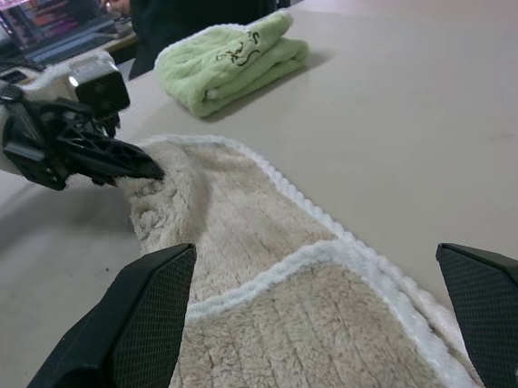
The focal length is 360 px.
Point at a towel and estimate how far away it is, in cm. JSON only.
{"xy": [211, 68], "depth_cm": 37.5}
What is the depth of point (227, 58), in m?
0.379
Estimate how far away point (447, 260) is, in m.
0.097
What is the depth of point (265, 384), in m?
0.132
